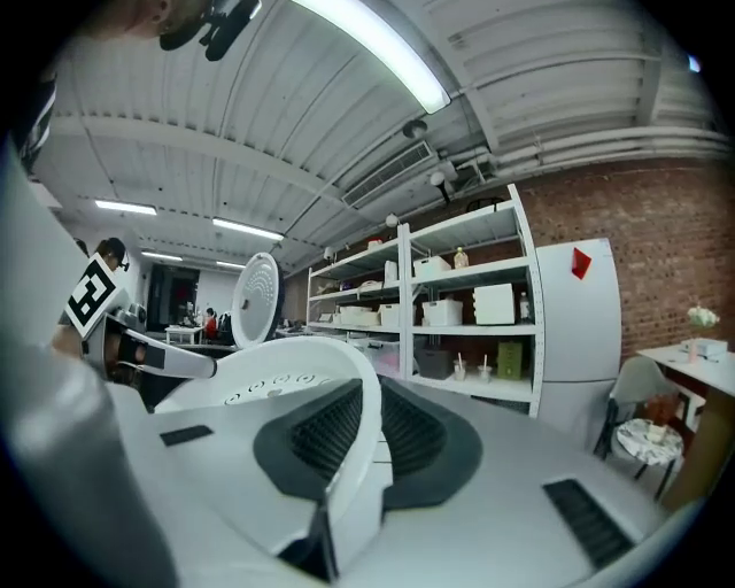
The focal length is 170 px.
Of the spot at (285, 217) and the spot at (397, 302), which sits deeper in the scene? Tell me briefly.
The spot at (285, 217) is further away.

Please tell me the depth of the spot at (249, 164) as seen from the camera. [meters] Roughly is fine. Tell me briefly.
I'd estimate 1.4 m.

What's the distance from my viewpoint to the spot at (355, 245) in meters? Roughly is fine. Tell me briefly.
Roughly 3.1 m from the viewpoint.

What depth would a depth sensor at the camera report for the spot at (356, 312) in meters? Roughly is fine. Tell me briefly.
It's about 1.9 m away.

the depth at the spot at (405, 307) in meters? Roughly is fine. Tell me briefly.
About 1.5 m from the camera.

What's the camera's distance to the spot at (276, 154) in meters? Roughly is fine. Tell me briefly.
Depth: 1.5 m.

